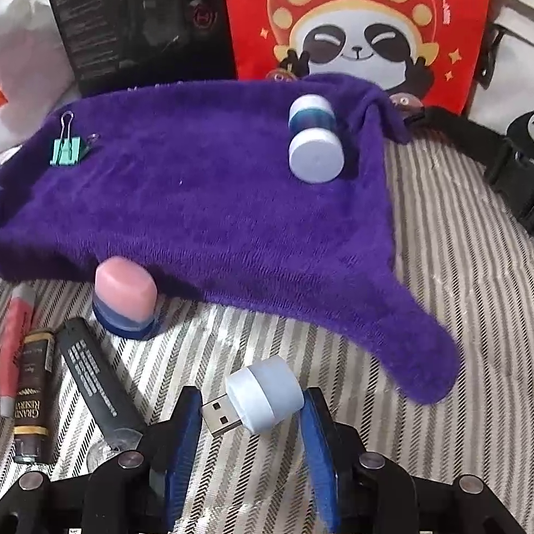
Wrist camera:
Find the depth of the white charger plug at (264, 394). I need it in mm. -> 107
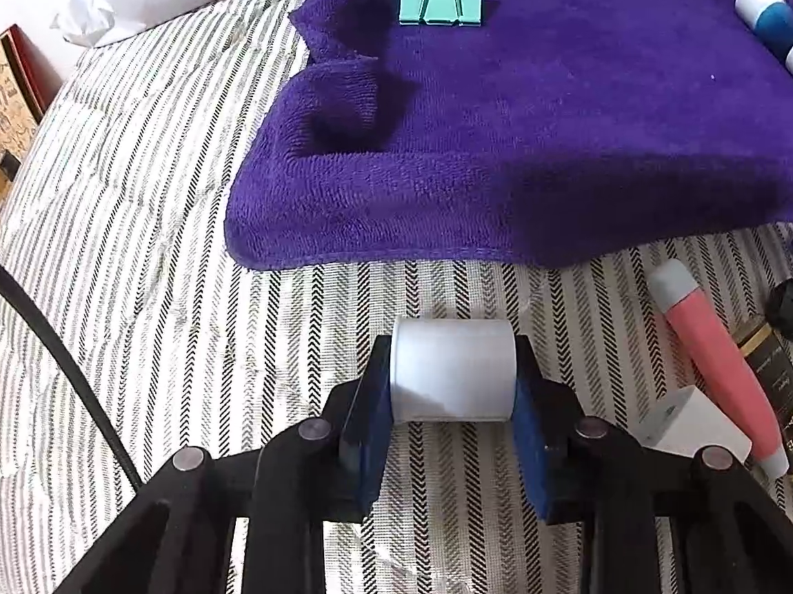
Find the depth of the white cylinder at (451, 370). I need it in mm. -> 99
